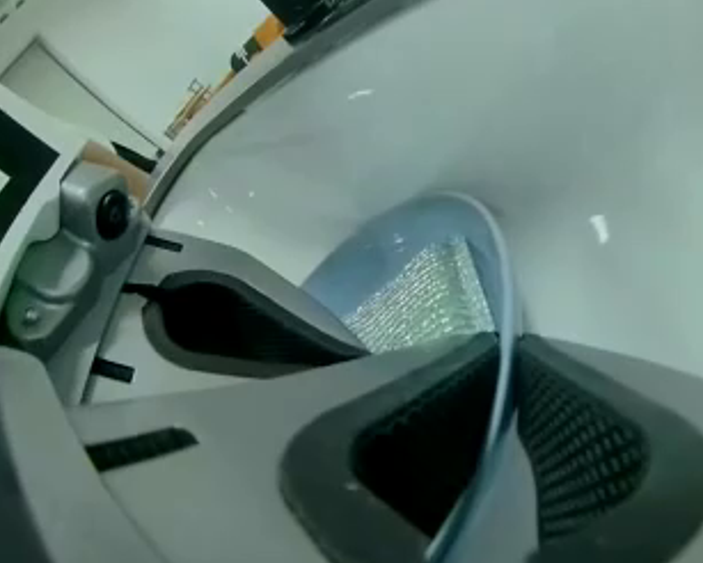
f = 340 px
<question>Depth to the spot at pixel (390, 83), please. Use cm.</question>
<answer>About 16cm</answer>
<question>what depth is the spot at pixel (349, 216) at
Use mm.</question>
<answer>About 264mm</answer>
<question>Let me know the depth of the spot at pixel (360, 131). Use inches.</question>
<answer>About 8in</answer>
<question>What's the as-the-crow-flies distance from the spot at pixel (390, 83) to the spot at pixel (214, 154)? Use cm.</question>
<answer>About 20cm</answer>
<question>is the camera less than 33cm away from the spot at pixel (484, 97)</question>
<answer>Yes</answer>
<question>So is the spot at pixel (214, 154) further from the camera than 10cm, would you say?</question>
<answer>Yes</answer>
